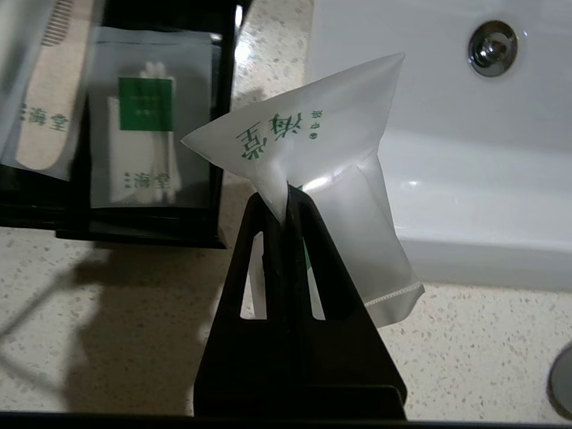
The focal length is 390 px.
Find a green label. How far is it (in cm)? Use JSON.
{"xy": [144, 93], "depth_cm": 22.1}
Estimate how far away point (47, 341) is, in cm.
24.8
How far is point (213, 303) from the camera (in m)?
0.259
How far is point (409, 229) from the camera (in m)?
0.346
